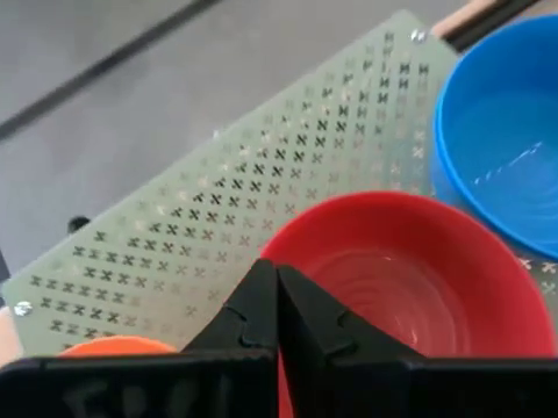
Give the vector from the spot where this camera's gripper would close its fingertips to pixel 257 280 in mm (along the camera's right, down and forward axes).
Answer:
(-5, -3, -19)

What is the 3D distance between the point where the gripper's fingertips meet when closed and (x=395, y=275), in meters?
0.080

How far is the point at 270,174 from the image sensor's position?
0.230 meters

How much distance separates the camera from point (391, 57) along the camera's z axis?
0.824ft

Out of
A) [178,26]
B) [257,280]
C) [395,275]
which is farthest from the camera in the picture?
[178,26]

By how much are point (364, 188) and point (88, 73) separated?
1.667 metres

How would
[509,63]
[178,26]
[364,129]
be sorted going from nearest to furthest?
[509,63], [364,129], [178,26]

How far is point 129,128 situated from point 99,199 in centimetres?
30.3

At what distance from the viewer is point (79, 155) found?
1.403 m

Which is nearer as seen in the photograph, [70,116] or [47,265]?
[47,265]

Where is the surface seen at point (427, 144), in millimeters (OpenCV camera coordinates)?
(87, -38, 231)

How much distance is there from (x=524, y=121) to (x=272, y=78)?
1292mm

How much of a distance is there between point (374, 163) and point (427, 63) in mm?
78

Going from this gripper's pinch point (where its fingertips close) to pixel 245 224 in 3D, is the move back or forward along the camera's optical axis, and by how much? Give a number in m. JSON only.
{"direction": "forward", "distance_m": 0.113}

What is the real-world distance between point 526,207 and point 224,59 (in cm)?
144.2

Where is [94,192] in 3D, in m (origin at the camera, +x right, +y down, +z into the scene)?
(-0.684, -0.062, 1.337)

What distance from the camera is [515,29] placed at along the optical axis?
0.186m

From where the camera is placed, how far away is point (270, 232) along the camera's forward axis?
22.0 cm

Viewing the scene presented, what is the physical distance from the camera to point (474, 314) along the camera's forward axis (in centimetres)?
16.1

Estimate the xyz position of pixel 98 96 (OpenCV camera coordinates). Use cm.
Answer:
(-74.6, -46.3, 149.0)

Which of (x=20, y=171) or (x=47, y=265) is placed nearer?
(x=47, y=265)

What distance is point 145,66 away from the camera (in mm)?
1512

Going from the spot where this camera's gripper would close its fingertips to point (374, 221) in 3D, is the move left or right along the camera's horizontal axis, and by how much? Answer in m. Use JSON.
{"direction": "right", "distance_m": 0.040}

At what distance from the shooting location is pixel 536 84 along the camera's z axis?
211mm

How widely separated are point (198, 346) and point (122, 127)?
1529 millimetres

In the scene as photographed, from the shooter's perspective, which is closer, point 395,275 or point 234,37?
point 395,275

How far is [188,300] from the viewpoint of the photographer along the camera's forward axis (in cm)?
21.1
